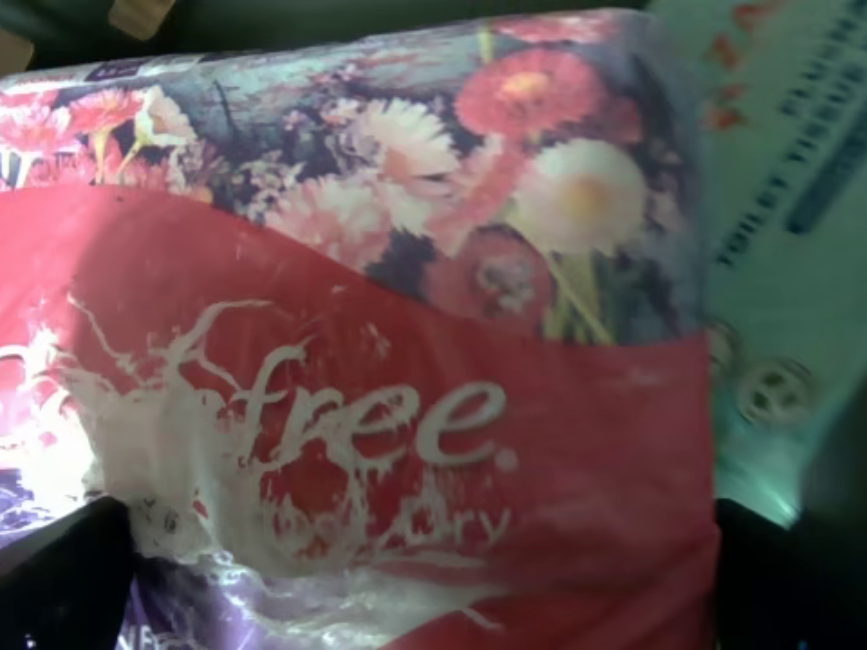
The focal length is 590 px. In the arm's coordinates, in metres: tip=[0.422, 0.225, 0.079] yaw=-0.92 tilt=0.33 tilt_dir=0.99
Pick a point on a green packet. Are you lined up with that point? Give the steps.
Green packet: at (842, 82)
Where the gripper would land: (405, 533)
Error right in the image: about 0.074 m
Error up in the image: about 0.076 m
Image right, in the arm's axes = (cos(yaw), sin(yaw)) = (cos(-0.92), sin(-0.92)) = (0.606, -0.796)
Image up, in the arm's axes = (-sin(yaw), cos(yaw)) = (0.796, 0.606)
Move = error right * image right + error up * image up = 0.074 * (0.606, -0.796) + 0.076 * (0.796, 0.606) = (0.105, -0.013) m
New position = tip + move = (0.422, 0.225) + (0.105, -0.013) = (0.527, 0.212) m
Length of the move = sqrt(0.105^2 + (-0.013)^2) = 0.106 m
Lined up (within 0.02 m)? 0.106 >= 0.02, so no
